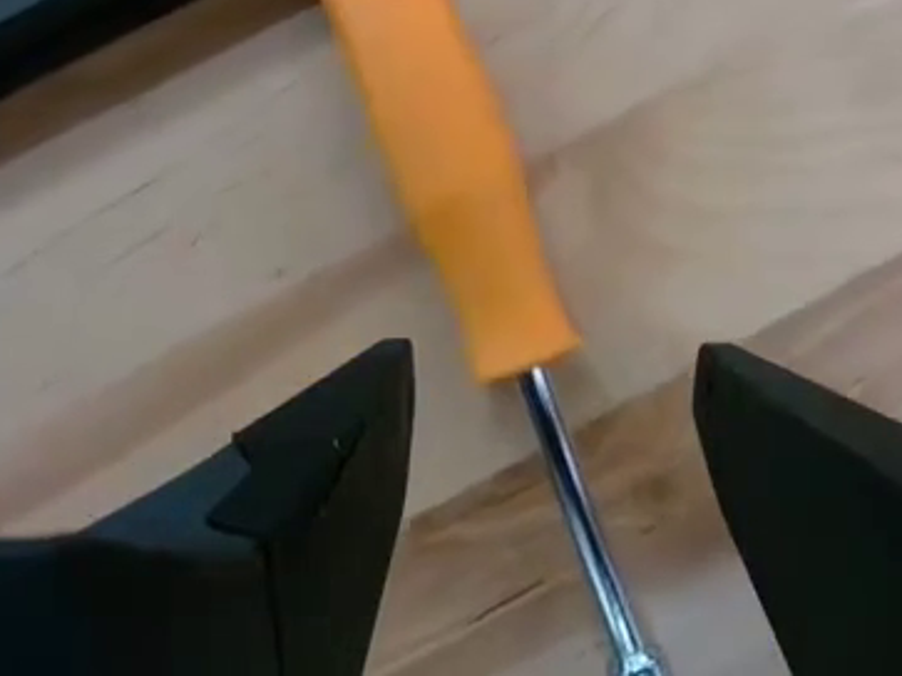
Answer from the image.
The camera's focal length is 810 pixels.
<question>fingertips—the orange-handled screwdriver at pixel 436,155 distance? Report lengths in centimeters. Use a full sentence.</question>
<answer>The separation between the fingertips and the orange-handled screwdriver at pixel 436,155 measures 4.2 centimeters.</answer>
